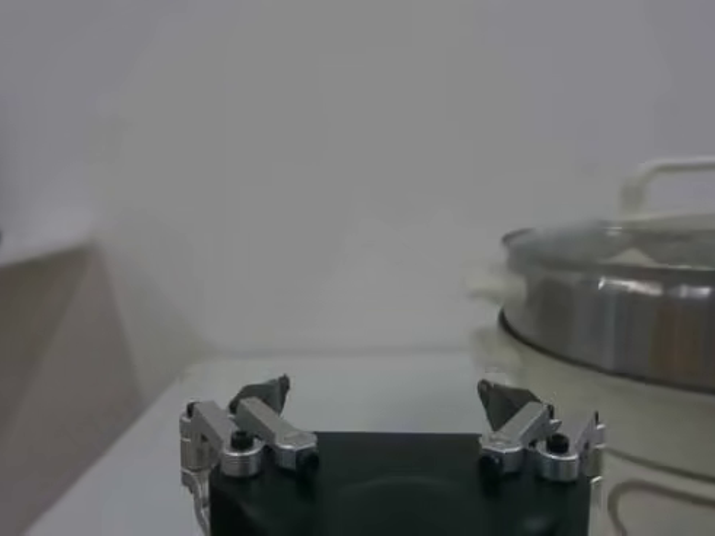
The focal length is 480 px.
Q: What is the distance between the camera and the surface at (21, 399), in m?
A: ~0.87 m
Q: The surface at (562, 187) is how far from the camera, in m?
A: ~0.72 m
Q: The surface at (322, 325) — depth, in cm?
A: ~79 cm
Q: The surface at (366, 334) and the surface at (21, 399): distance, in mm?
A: ~642 mm
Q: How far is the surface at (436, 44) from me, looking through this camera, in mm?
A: ~703 mm
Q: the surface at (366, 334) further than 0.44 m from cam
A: yes
